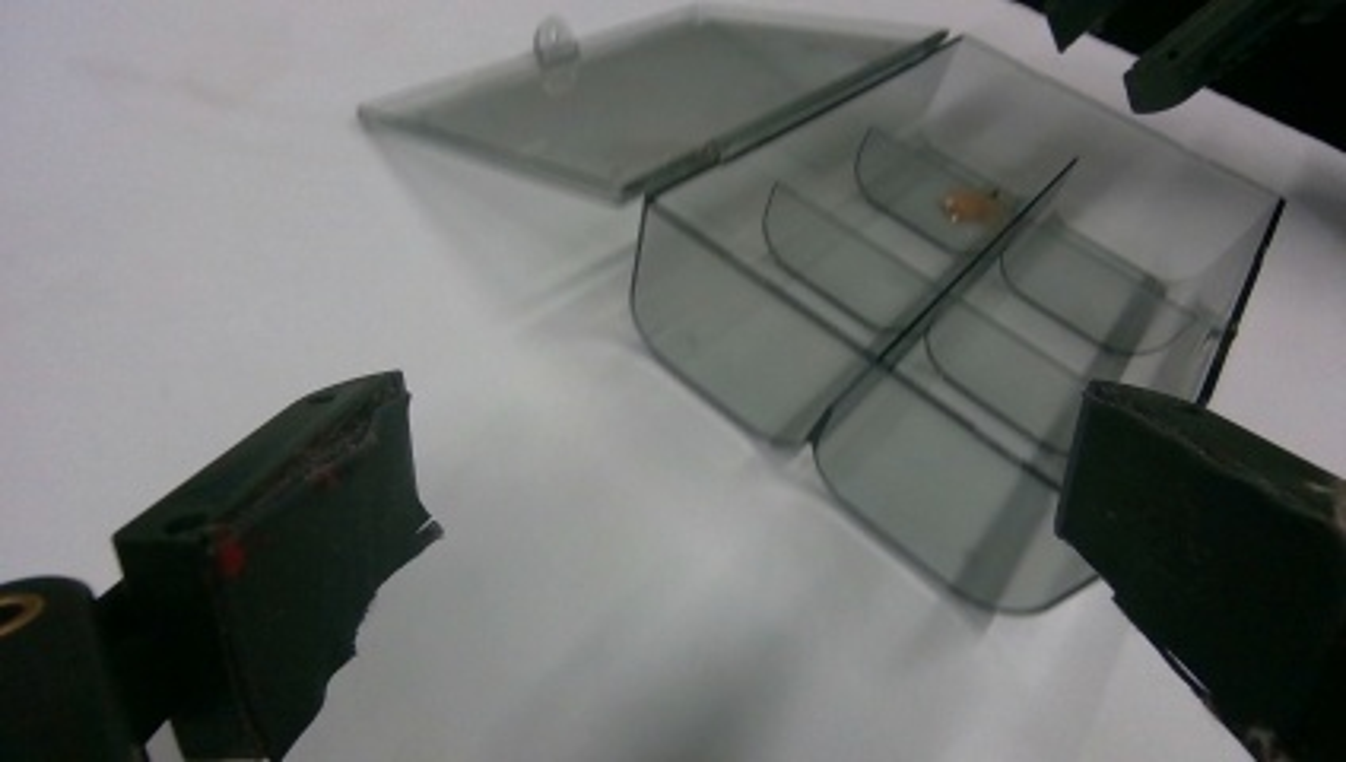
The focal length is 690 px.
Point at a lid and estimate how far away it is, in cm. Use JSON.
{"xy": [614, 115], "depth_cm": 26.2}
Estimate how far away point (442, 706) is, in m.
0.124
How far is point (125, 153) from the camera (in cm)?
20.1
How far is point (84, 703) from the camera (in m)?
0.047
